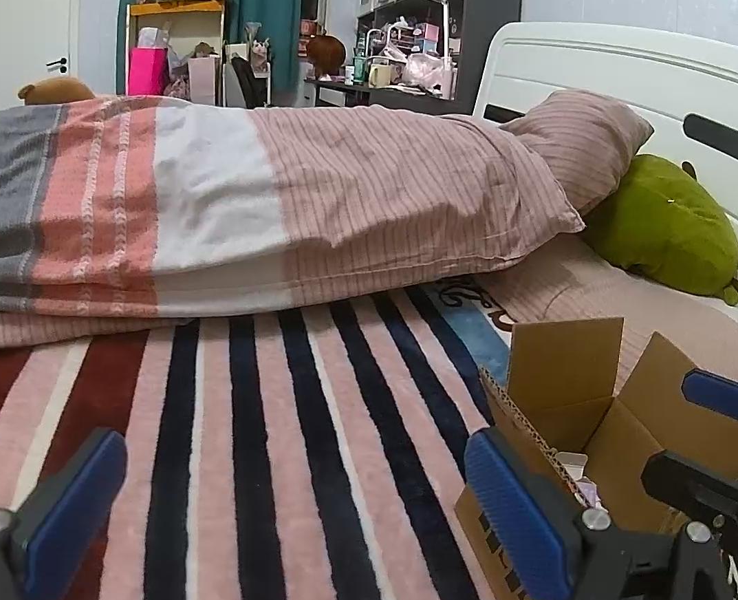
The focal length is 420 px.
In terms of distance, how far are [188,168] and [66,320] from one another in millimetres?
249

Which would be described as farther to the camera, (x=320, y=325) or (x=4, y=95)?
(x=4, y=95)

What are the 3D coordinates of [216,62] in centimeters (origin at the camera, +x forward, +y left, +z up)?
(215.7, 86.9, 146.1)

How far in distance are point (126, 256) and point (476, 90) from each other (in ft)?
4.623

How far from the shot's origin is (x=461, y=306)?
0.649m

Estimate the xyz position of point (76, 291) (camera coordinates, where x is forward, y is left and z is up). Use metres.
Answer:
(0.412, 0.342, 0.012)

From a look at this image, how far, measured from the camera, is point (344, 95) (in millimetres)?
1651

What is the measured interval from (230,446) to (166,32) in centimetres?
272.0

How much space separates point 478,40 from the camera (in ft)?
4.332

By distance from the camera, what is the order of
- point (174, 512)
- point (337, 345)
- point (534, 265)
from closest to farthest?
point (174, 512) → point (337, 345) → point (534, 265)

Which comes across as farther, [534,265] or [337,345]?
[534,265]

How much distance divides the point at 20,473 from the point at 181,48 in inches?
108.24

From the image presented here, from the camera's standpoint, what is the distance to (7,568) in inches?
1.60

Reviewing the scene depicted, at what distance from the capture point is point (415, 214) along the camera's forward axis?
1.787ft

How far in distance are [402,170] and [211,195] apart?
0.263m

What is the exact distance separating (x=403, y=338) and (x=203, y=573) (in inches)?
15.03

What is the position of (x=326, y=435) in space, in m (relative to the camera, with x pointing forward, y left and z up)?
(0.389, 0.038, -0.130)

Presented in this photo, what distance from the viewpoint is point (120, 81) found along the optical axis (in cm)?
215.6

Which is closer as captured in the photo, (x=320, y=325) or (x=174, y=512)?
(x=174, y=512)

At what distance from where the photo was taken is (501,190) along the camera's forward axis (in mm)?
585

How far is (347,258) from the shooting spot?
0.536 metres

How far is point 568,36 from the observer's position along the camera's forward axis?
0.969 m

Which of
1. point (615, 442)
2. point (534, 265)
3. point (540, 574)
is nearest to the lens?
point (540, 574)
